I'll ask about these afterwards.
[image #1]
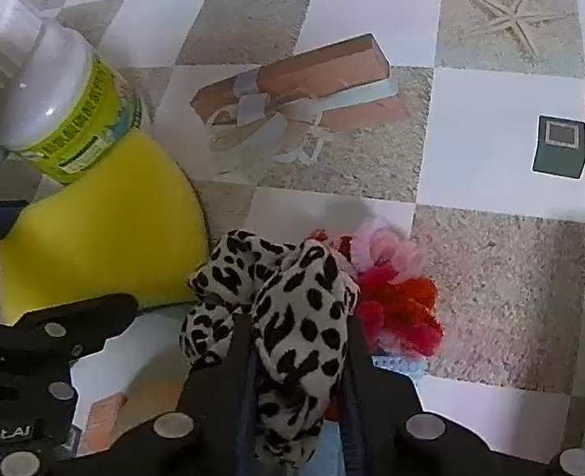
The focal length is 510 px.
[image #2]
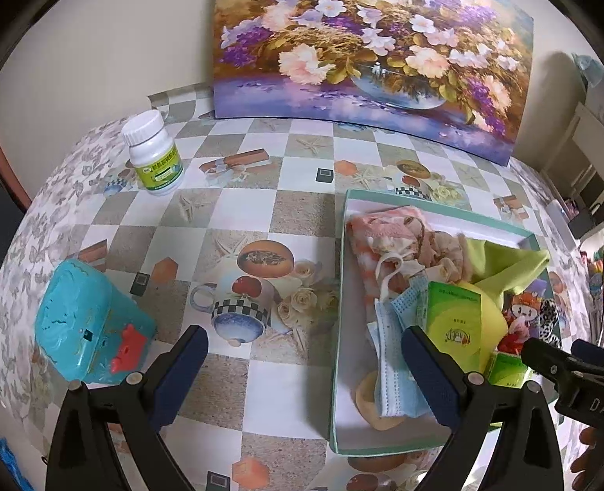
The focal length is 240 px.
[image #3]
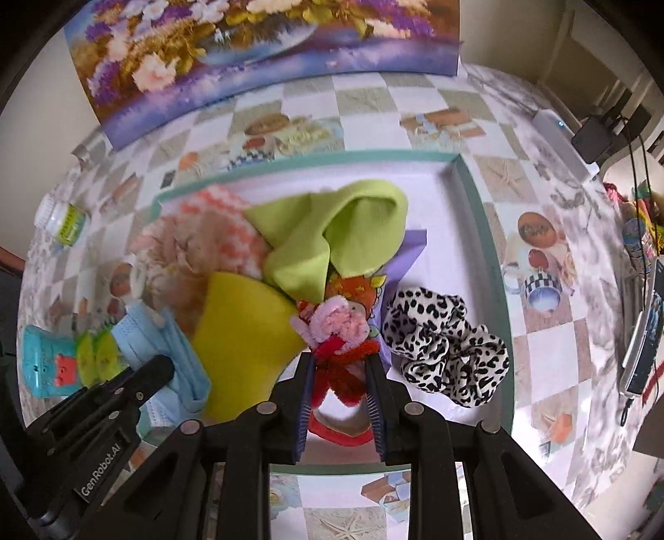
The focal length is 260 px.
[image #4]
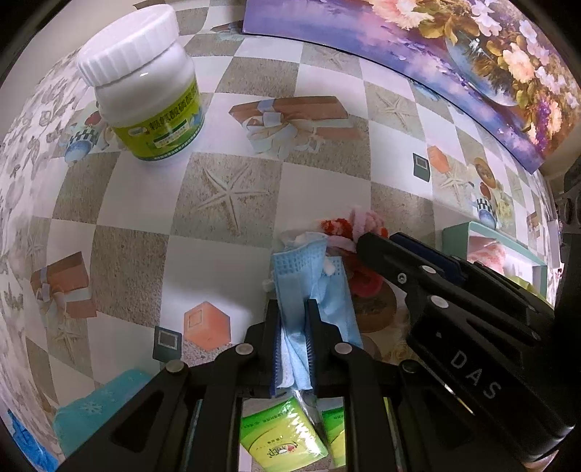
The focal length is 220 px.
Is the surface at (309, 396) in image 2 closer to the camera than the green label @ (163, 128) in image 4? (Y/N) N
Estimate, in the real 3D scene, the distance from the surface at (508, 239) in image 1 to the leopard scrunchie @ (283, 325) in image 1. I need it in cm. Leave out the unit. 10
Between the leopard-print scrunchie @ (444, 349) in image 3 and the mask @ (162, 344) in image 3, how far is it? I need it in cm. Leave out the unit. 18
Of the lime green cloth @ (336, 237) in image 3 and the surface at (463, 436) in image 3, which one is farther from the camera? lime green cloth @ (336, 237) in image 3
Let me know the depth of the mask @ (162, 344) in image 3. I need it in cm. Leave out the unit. 14
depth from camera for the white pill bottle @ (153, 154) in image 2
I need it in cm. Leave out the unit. 22
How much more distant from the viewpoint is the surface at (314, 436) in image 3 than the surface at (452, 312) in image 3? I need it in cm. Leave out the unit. 3
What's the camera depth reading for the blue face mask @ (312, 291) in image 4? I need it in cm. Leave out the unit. 12
